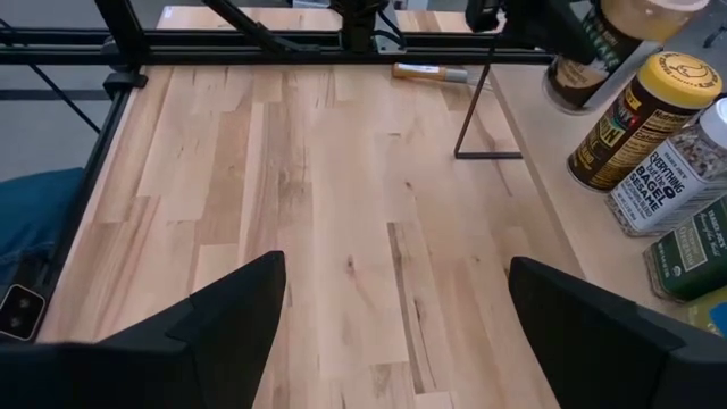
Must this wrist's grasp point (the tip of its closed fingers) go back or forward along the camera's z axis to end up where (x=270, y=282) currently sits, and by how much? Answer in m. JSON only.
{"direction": "back", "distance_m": 0.017}

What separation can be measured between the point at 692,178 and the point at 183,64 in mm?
673

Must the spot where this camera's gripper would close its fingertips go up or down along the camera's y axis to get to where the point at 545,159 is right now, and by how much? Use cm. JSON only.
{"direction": "up", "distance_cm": 6.3}

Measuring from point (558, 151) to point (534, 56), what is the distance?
424mm

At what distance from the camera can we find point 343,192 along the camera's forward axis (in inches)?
19.10

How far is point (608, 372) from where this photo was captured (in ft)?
0.229

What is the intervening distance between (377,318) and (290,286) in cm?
10.1

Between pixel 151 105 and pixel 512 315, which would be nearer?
pixel 512 315

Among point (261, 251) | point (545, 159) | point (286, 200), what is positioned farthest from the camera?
point (286, 200)

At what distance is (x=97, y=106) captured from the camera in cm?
56.6

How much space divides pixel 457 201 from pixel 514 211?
7.6cm

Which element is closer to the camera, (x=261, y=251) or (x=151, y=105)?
(x=261, y=251)

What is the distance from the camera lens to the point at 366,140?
1.781 ft

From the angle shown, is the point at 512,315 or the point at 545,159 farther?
the point at 512,315

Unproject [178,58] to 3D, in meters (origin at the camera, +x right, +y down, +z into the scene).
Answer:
(-0.307, -0.247, 0.605)

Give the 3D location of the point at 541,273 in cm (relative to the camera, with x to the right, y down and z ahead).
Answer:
(4.4, 1.6, 9.2)

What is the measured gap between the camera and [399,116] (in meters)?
0.577

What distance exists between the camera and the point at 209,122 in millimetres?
540

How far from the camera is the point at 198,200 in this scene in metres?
0.461

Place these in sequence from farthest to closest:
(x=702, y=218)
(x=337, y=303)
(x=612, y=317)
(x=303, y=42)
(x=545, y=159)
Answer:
(x=303, y=42)
(x=337, y=303)
(x=545, y=159)
(x=702, y=218)
(x=612, y=317)

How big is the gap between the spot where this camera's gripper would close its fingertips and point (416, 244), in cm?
34.4

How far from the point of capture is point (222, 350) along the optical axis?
69 millimetres

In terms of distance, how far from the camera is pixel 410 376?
363 mm

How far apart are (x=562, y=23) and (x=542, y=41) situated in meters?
0.022

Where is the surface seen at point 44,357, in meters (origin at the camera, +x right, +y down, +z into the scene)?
(-0.031, 0.014, 0.035)

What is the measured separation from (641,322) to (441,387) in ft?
1.085

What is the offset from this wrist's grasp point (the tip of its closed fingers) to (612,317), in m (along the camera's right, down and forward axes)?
(0.036, 0.002, -0.040)
